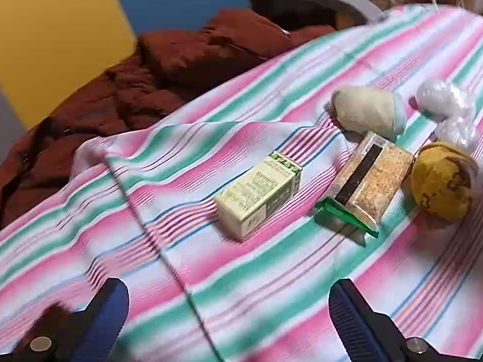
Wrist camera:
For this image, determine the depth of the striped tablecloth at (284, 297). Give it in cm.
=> 21.2 cm.
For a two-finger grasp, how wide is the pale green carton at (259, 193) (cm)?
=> 4.1 cm.
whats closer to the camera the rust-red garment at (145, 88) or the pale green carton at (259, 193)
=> The pale green carton.
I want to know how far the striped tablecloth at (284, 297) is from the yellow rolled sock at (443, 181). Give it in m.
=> 0.150 m.
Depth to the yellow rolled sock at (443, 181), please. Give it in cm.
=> 19.1 cm.
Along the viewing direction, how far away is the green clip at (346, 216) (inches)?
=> 8.9 in.
